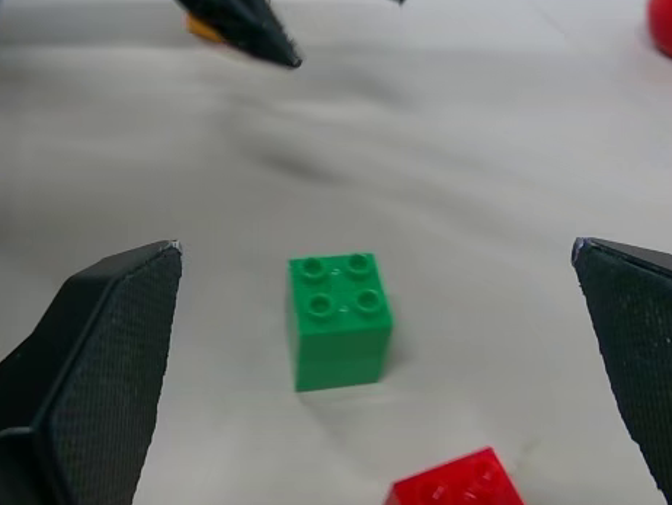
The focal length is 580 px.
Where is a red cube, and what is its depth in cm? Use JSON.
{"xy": [463, 502], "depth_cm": 14.2}
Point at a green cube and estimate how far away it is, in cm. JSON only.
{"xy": [339, 320], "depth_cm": 18.0}
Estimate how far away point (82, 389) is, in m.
0.063
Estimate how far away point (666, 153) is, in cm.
32.3
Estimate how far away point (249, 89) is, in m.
0.326
